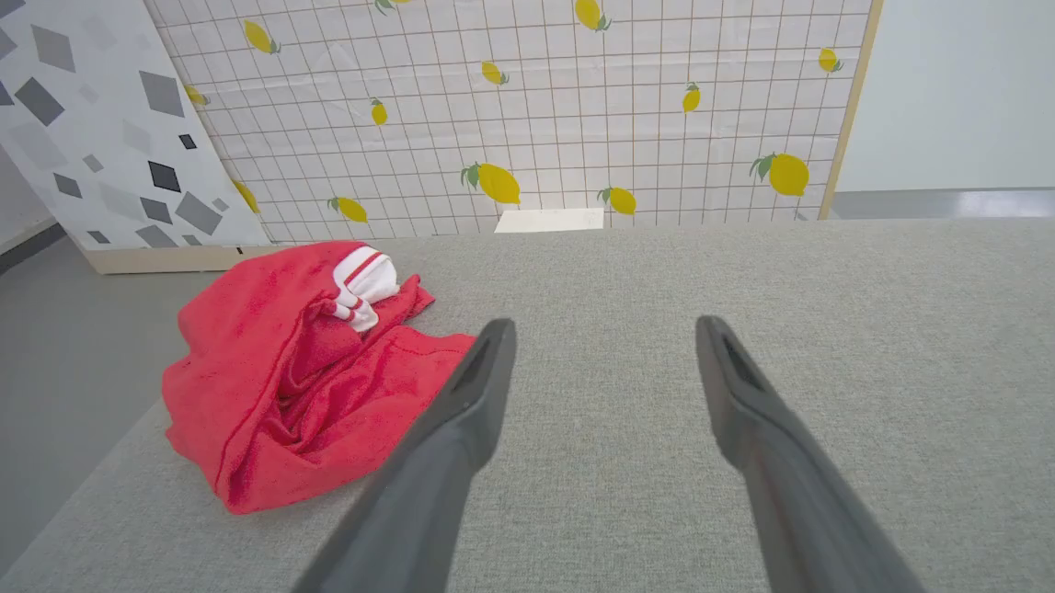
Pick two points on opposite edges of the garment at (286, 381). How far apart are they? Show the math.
Actual size ≈ 15.6 cm
Edges: (195, 463), (396, 284)
Size in the image = √((396 - 195)² + (463 - 284)²) = 269 px
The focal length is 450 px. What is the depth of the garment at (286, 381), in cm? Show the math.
Depth = focal length · actual size / size in the image = 450 · 15.6 / 269 = 26.1 cm
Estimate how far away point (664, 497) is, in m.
0.21
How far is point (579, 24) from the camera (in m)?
0.75
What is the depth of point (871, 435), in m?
0.23
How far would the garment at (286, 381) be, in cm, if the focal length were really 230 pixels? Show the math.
Depth = focal length · actual size / size in the image = 230 · 15.6 / 269 = 13.3 cm
